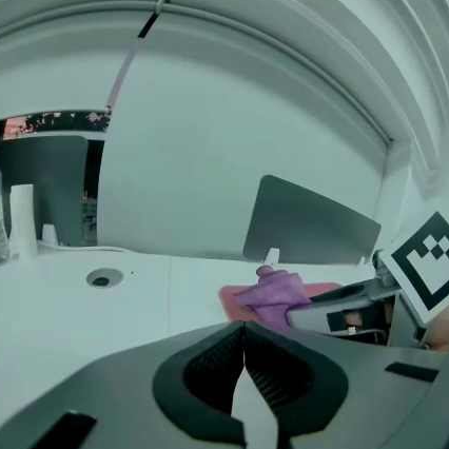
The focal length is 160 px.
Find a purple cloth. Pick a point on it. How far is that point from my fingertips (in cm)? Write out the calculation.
Where the fingertips would meet: at (251, 317), depth ≈ 11.0 cm
Purple cloth: at (277, 291), depth ≈ 19.2 cm
Forward = object depth − fingertip depth = 19.2 − 11.0 = 8.2 cm
Right of the fingertips ≈ 3.8 cm
Down from the fingertips ≈ 0.5 cm
Total distance = √(forward² + right² + down²) = √(8.2² + 3.8² + 0.5²) = 9.1 cm
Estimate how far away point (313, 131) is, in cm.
66.7
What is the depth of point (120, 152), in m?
0.439
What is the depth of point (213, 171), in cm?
58.3
